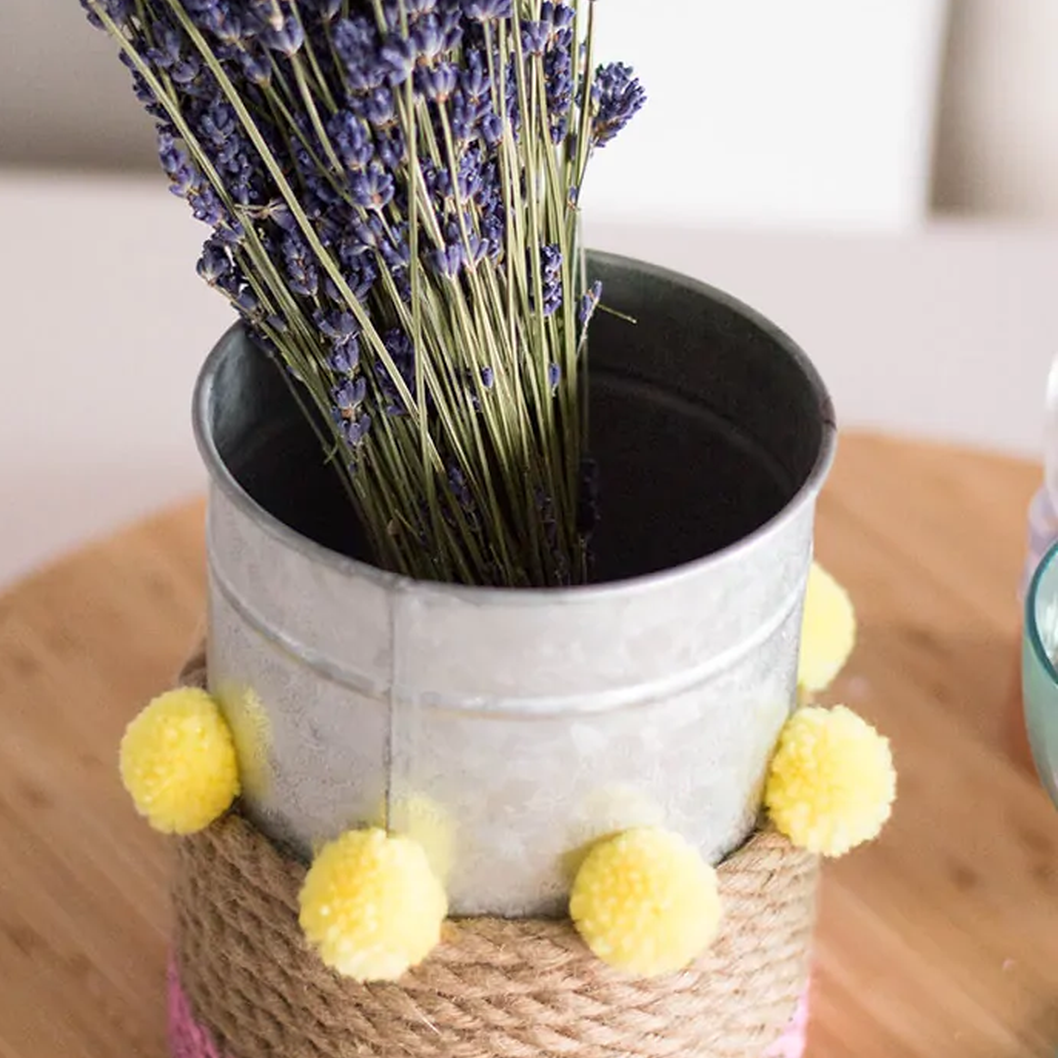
the galvanized metal tin at pixel (529, 659) z distance from camera = 20.8 inches
the yellow pom pom on rope at pixel (371, 904) grip opening = 1.0 inches
the galvanized metal tin at pixel (529, 659) physical width = 4.6 inches
